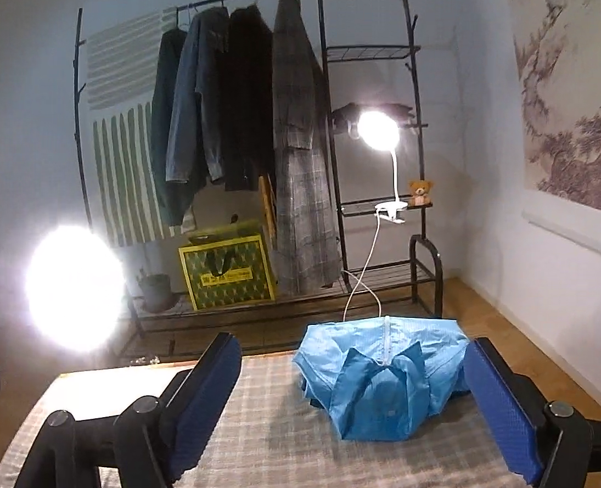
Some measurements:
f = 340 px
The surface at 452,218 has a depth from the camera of 1713 mm.
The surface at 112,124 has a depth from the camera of 1174 mm.
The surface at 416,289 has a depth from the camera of 1616 mm.
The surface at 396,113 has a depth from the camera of 1085 mm.
